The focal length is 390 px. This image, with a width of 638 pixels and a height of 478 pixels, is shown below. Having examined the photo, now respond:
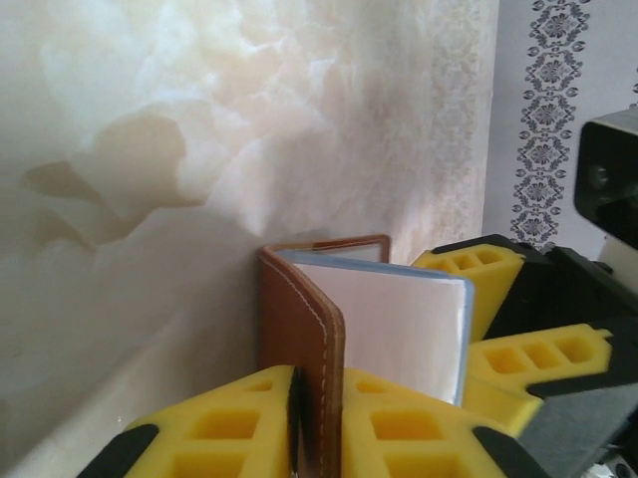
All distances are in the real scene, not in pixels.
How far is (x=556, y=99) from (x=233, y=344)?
634 millimetres

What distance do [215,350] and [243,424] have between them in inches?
2.29

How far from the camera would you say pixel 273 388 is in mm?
78

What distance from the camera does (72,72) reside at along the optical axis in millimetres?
80

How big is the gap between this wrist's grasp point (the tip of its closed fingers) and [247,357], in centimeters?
5.3

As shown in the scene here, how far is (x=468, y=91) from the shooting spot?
41.2 centimetres

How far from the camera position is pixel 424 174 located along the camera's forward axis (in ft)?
1.007

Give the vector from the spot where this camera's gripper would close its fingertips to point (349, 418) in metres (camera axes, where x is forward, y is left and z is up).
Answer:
(-0.027, -0.005, 0.004)

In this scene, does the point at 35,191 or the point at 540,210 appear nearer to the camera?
the point at 35,191

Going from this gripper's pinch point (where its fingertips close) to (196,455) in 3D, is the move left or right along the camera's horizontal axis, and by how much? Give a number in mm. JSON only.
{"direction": "left", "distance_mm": 18}

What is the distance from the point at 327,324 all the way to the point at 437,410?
2.5 centimetres

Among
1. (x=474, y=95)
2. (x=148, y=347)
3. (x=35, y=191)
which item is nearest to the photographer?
(x=35, y=191)

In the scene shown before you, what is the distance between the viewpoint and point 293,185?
15.4 centimetres

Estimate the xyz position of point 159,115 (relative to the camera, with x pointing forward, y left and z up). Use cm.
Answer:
(9.8, 3.8, 3.2)

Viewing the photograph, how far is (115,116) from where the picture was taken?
0.290 feet

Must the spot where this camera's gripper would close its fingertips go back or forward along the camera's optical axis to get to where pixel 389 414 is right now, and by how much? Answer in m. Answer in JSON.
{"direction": "back", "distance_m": 0.024}

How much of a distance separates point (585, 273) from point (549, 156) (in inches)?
20.73

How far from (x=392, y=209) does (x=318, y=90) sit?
0.366ft

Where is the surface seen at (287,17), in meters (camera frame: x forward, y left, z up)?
(0.138, 0.009, 0.080)

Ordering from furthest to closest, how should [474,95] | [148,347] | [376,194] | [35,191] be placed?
[474,95] → [376,194] → [148,347] → [35,191]

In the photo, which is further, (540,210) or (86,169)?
(540,210)

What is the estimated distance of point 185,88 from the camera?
0.341 ft

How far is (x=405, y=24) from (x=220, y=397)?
24.0 cm

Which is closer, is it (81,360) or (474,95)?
(81,360)

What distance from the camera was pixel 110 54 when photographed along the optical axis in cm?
8.6

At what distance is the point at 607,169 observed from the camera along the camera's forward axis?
0.146 meters

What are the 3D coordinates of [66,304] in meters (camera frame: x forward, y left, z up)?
(0.084, 0.053, -0.013)
